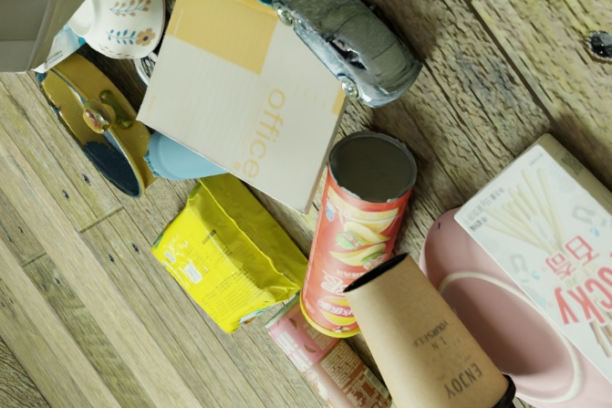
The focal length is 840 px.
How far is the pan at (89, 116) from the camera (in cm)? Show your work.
Edge pixels: (57, 63), (149, 185)
True size parallel to the image plane ≈ 16.6 cm
Size in the image = sqrt((149 - 57)^2 + (185 - 63)^2) = 153 px
Distance = focal length * true size / size in the image = 840 * 16.6 / 153 = 91.1 cm
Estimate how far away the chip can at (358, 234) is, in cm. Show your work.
Edge pixels: (383, 134), (319, 332)
True size parallel to the image plane ≈ 17.9 cm
Size in the image = sqrt((383 - 319)^2 + (332 - 134)^2) = 208 px
Distance = focal length * true size / size in the image = 840 * 17.9 / 208 = 72.3 cm
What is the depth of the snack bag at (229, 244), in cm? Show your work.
Edge pixels: (192, 187), (291, 298)
True size parallel to the image plane ≈ 16.8 cm
Size in the image = sqrt((291 - 192)^2 + (298 - 187)^2) = 149 px
Distance = focal length * true size / size in the image = 840 * 16.8 / 149 = 94.7 cm
